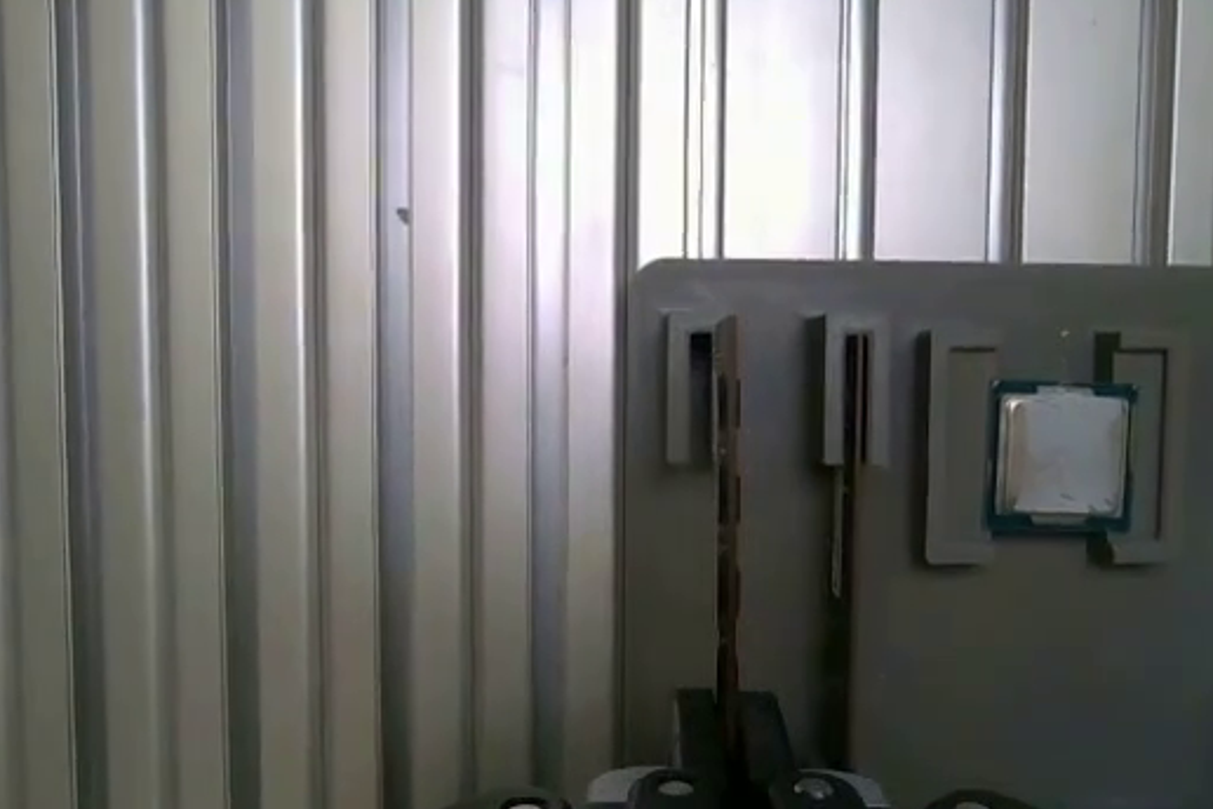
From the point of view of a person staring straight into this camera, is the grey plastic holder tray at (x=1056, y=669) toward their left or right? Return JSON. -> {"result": "left"}
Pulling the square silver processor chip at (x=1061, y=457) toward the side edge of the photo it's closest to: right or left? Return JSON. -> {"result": "right"}
